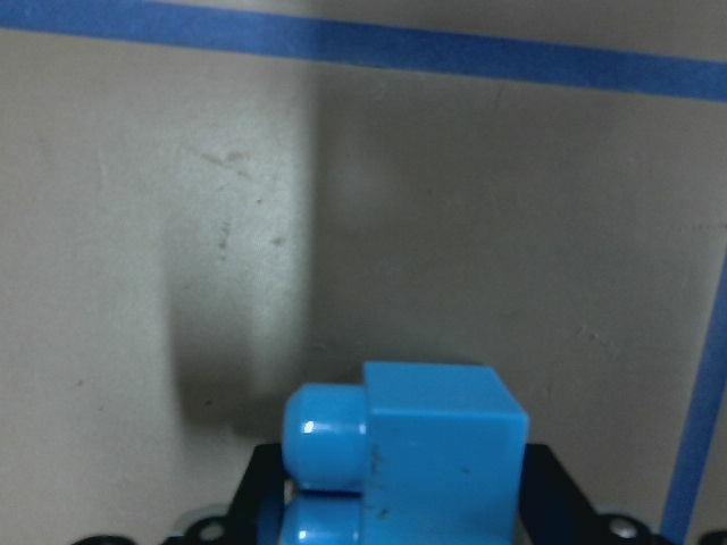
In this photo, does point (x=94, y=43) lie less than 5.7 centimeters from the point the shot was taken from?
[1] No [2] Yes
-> [1]
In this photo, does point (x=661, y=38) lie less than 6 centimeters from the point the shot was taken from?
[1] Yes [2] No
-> [2]
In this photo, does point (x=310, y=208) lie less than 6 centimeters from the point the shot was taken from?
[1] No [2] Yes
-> [1]
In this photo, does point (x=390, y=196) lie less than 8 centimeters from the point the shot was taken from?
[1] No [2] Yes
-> [1]
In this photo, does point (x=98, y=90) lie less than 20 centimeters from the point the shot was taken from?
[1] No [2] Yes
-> [2]
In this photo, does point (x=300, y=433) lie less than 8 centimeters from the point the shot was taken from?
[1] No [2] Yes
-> [1]
